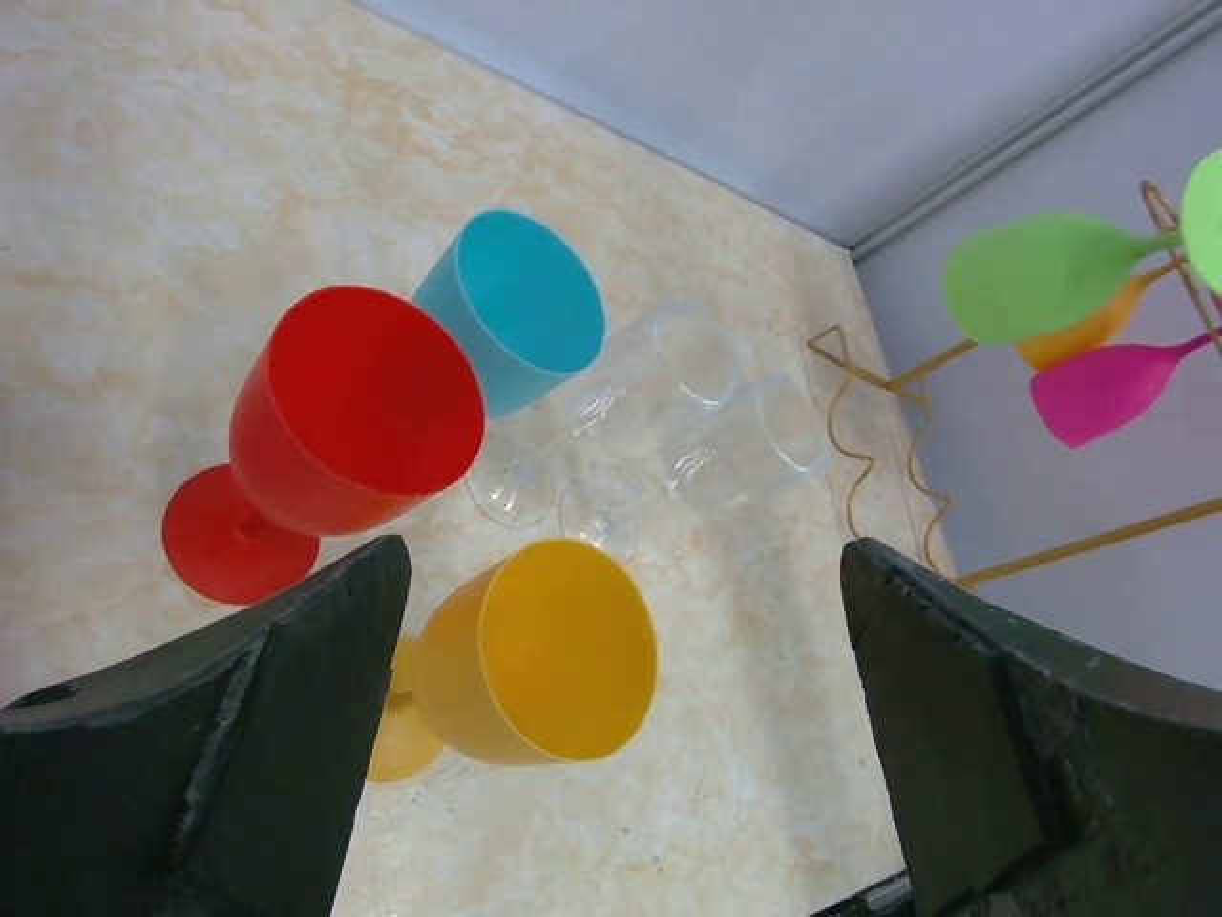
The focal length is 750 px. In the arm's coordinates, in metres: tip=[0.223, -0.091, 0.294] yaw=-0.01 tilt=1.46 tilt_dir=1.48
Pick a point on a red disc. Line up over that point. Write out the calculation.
Red disc: pixel (226, 553)
Spot straight below the gripper: (255, 761)
Gap right in the picture ≈ -0.040 m
Gap up in the picture ≈ 0.091 m
Picture right, in the arm's axes = (cos(yaw), sin(yaw)) = (cos(-0.01), sin(-0.01)) = (1.000, -0.010)
Picture up, in the arm's axes = (-sin(yaw), cos(yaw)) = (0.010, 1.000)
Move = gap right * picture right + gap up * picture up = -0.040 * (1.000, -0.010) + 0.091 * (0.010, 1.000) = (-0.039, 0.091) m
New position = tip + move = (0.223, -0.091) + (-0.039, 0.091) = (0.184, 0.000) m
Distance to move = sqrt((-0.039)^2 + 0.091^2) = 0.099 m
Lined up to begin with (within 0.02 m)? 0.099 >= 0.02, so no
